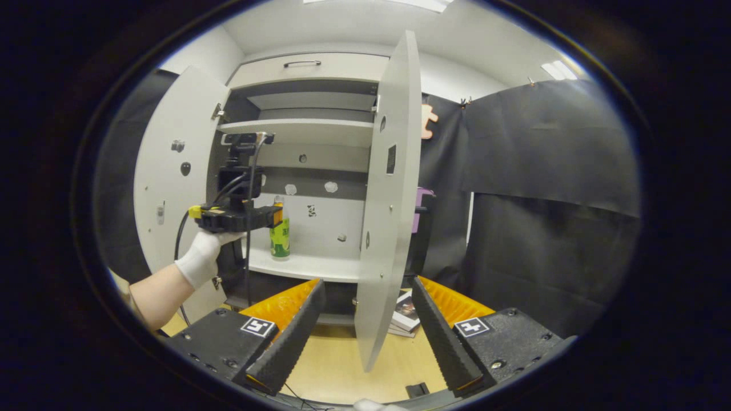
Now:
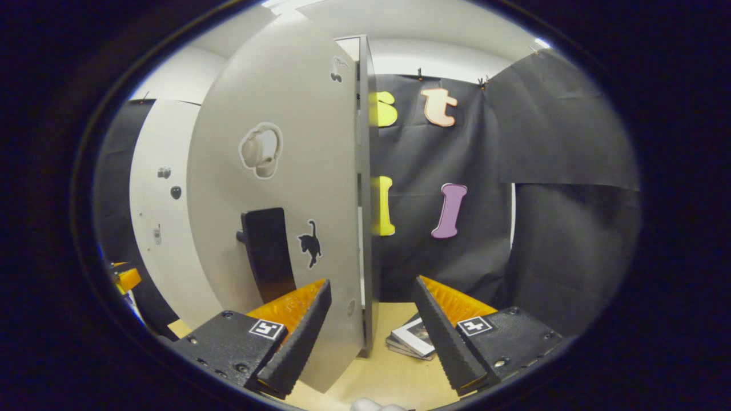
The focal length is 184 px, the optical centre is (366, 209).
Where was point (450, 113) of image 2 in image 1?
[430, 127]
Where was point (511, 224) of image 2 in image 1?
[467, 225]
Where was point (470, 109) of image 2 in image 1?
[447, 126]
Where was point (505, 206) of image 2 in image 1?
[464, 210]
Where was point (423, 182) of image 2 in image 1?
hidden
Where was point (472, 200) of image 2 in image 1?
[436, 203]
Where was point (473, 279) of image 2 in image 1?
[435, 271]
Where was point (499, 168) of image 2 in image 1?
[462, 178]
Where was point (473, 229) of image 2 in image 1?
[435, 228]
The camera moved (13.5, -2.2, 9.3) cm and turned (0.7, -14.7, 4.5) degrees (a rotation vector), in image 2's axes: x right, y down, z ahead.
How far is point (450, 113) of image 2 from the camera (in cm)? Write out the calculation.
In image 1: (430, 127)
Lens distortion: too large to triangulate
Estimated depth ≈ 74.8 cm
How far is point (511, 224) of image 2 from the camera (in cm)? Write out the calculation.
In image 1: (467, 225)
Lens distortion: too large to triangulate
Estimated depth ≈ 72.9 cm
